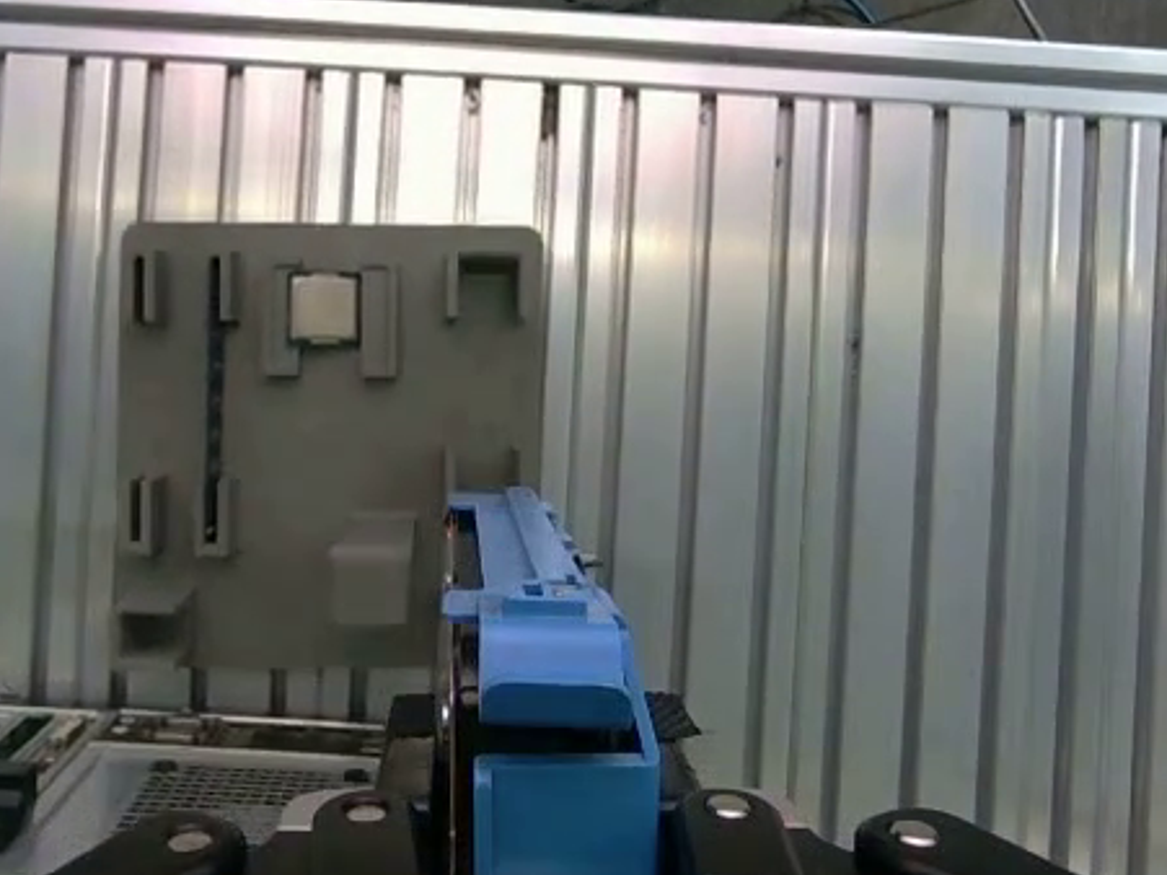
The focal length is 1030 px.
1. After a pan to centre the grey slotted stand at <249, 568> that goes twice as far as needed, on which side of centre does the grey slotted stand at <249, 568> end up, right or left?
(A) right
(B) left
(A)
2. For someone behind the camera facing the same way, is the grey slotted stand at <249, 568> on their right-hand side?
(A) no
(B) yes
(A)
